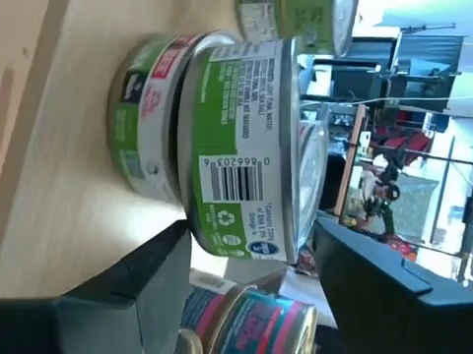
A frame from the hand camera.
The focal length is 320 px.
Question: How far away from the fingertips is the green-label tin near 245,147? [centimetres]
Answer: about 2.9 centimetres

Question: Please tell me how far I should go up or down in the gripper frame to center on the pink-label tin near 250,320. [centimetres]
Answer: 7.9 centimetres down

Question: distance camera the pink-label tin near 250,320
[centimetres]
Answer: about 17.5 centimetres

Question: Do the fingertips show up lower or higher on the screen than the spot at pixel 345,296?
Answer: higher

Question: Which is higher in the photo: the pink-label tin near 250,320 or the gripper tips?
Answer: the gripper tips

